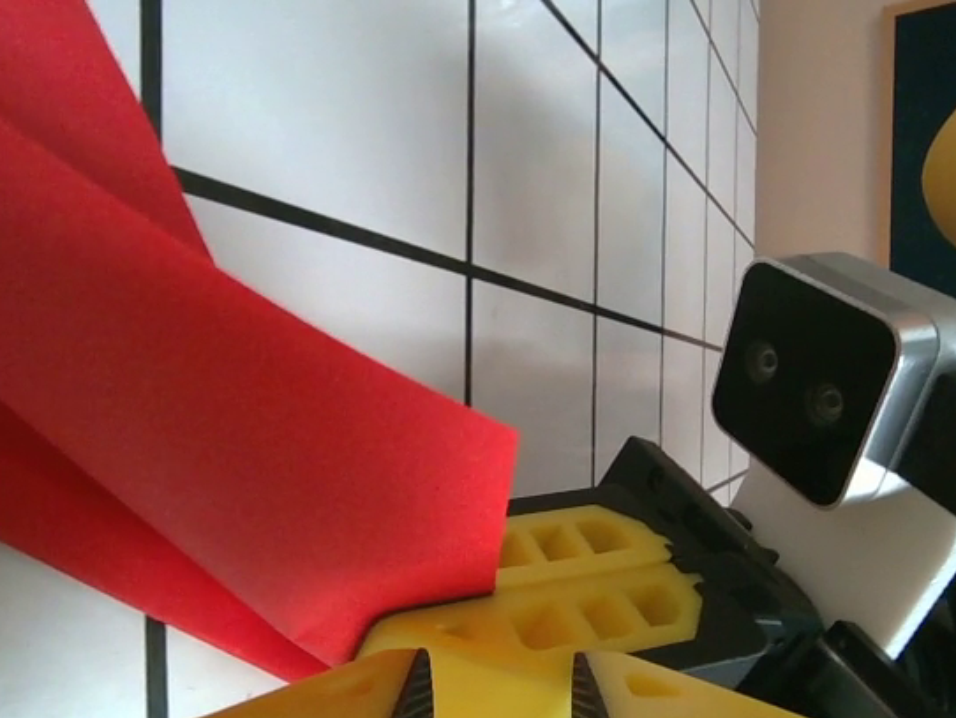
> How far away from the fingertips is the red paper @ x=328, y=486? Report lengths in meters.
Approx. 0.038 m.
